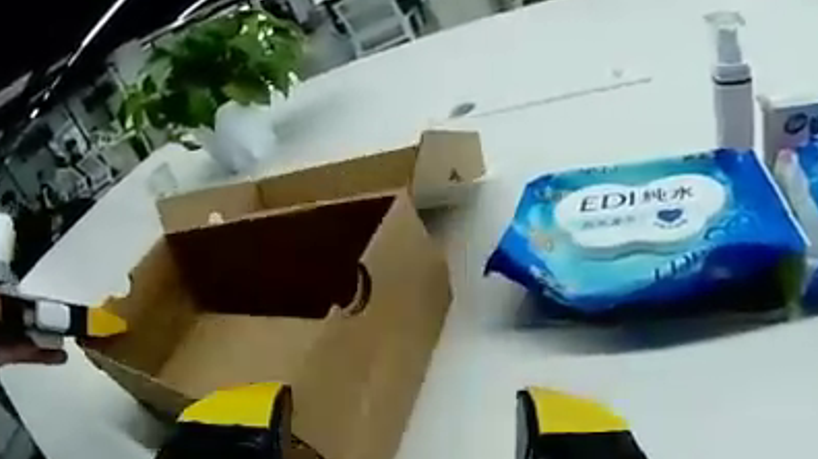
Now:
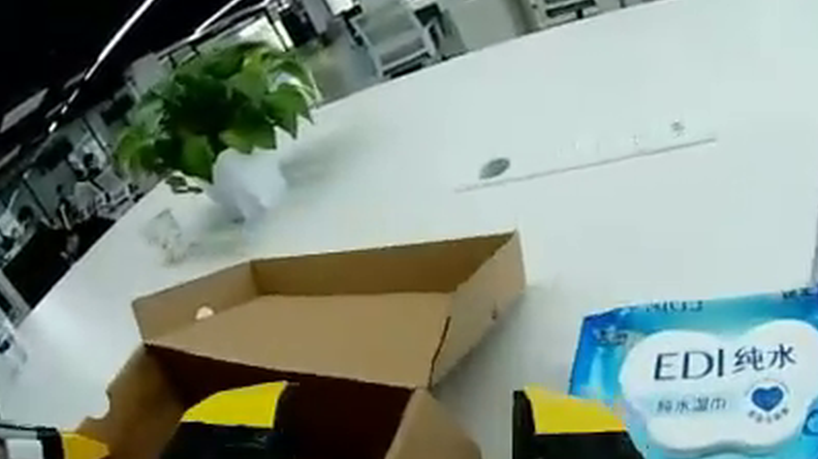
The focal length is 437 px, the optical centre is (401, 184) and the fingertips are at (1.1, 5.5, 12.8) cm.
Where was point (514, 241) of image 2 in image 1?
[475, 139]
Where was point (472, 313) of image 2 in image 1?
[435, 164]
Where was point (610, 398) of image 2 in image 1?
[544, 228]
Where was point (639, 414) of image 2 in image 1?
[569, 234]
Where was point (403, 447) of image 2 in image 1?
[388, 230]
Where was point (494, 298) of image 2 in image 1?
[455, 164]
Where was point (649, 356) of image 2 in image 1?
[576, 199]
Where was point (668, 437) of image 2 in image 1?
[589, 241]
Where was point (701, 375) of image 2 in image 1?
[616, 206]
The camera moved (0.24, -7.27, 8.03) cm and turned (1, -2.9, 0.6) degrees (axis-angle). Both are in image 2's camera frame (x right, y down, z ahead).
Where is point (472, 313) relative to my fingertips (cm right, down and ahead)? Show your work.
Same point in image 1: (435, 164)
Lens distortion: small
With the camera's turn undone = (435, 164) rotated by (-1, 2.9, -0.6) degrees = (457, 171)
Parallax in y = 171 - 313 = -142 px
Pixels from centre = 171 - 184 = -13 px
Depth = (focal length · move down - pixels from centre · move ahead) / parallax = (437 · (-7.27) - (-13) · 8.03) / (-142) = (-3176.99 - (-104.39)) / (-142) = -3072.6 / (-142) = 21.6 cm
Right of the camera ≈ 3.6 cm
Down from the camera ≈ 6.6 cm
From the fingertips = (right, down, depth) - fingertips = (3.6, 6.6, 21.6) - (1.1, 5.5, 12.8) = (2.5, 1.1, 8.8) cm
Between the fingers? no
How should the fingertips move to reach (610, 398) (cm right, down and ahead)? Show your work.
Same point in image 1: (544, 228)
Lens distortion: too large to triangulate
Depth ≈ 17.6 cm
Right of the camera ≈ 10.1 cm
Down from the camera ≈ 10.3 cm
From the fingertips = (right, down, depth) - fingertips = (10.1, 10.3, 17.6) - (1.1, 5.5, 12.8) = (9.0, 4.8, 4.8) cm
Between the fingers? no
